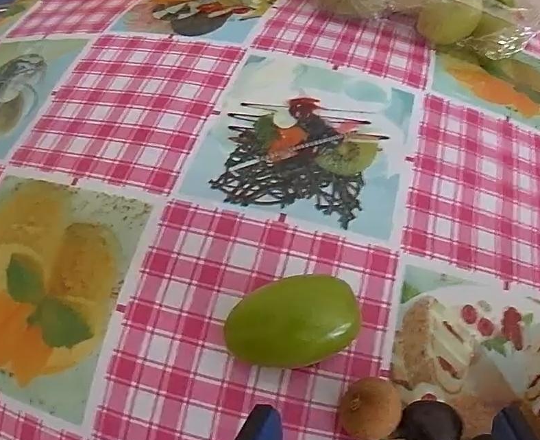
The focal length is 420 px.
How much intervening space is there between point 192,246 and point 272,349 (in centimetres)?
7.2

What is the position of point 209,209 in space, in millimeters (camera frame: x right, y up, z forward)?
(-32, 6, 218)

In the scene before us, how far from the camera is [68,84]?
0.886 ft

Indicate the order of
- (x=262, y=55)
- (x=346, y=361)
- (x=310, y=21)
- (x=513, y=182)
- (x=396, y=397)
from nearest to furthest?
(x=396, y=397) → (x=346, y=361) → (x=513, y=182) → (x=262, y=55) → (x=310, y=21)

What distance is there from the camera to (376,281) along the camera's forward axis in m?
0.198

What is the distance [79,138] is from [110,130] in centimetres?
2.1

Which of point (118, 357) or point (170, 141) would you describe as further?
point (170, 141)

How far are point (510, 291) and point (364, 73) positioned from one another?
171mm

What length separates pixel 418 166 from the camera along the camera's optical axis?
0.234 meters

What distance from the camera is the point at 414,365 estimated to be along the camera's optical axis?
177 mm

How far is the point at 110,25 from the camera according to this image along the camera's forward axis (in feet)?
0.991

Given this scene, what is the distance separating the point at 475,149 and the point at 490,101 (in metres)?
0.054

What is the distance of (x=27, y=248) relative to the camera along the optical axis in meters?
0.208

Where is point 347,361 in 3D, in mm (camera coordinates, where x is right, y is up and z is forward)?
(34, -63, 179)

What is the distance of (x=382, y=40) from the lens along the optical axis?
0.970 feet

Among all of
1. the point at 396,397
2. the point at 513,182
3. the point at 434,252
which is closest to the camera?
the point at 396,397

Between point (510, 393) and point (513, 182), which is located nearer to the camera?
point (510, 393)

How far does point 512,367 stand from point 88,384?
208 millimetres

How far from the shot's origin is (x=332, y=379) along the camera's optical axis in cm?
17.5

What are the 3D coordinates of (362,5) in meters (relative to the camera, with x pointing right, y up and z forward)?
(0.057, 0.162, 0.280)

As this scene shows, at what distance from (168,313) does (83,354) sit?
48mm

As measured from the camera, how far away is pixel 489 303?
191 millimetres
